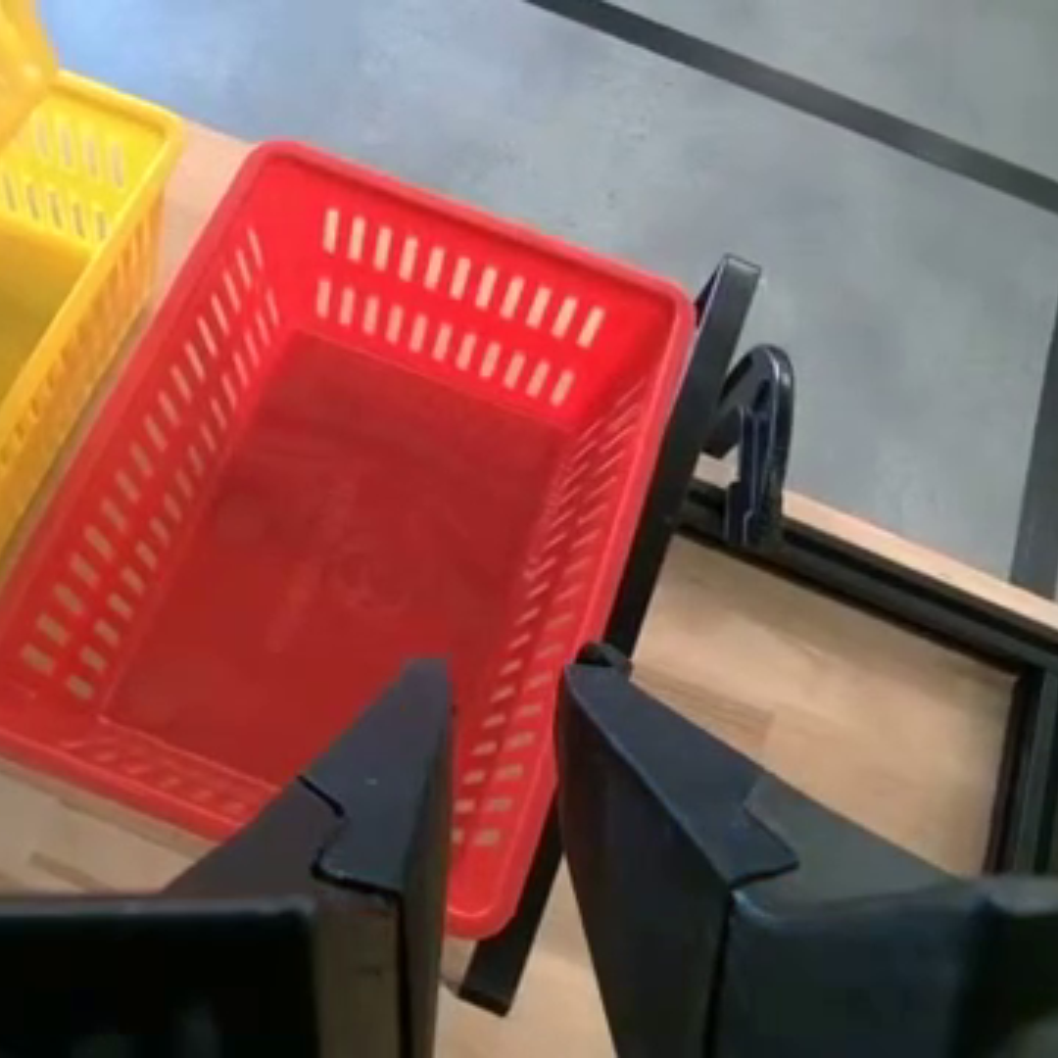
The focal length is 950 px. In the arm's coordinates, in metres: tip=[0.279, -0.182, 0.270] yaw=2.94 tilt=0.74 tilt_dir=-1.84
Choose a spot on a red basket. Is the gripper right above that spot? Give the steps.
Red basket: pixel (345, 501)
Spot straight below the gripper: (396, 843)
Gap right in the image ≈ -0.022 m
Gap up in the image ≈ 0.080 m
Image right, in the arm's axes = (cos(yaw), sin(yaw)) = (cos(2.94), sin(2.94)) = (-0.980, 0.200)
Image up, in the arm's axes = (-sin(yaw), cos(yaw)) = (-0.200, -0.980)
Move = gap right × image right + gap up × image up = -0.022 × (-0.980, 0.200) + 0.080 × (-0.200, -0.980) = (0.006, -0.083) m
Goal = tip + move = (0.279, -0.182) + (0.006, -0.083) = (0.285, -0.265) m
Length of the move = √(0.006² + (-0.083)²) = 0.083 m
Lined up (within 0.02 m)? 0.083 ≥ 0.02, so no
